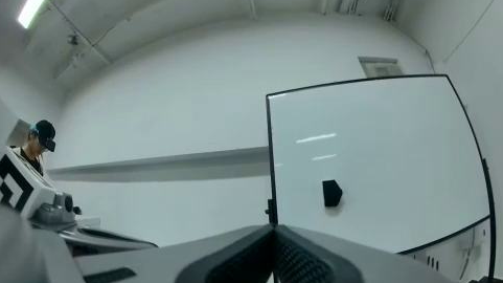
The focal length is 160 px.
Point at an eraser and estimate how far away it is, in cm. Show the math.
Location: (333, 193)
Edges: (331, 179), (334, 206)
Size in the image = √((334 - 331)² + (206 - 179)²) = 27 px
Physical size ≈ 11.5 cm
Depth = focal length · physical size / size in the image = 160 · 11.5 / 27 = 68.1 cm
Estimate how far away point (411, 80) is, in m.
0.73
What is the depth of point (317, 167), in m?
0.70
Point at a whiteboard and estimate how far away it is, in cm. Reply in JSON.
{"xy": [401, 151], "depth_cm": 63.5}
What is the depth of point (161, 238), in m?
0.91
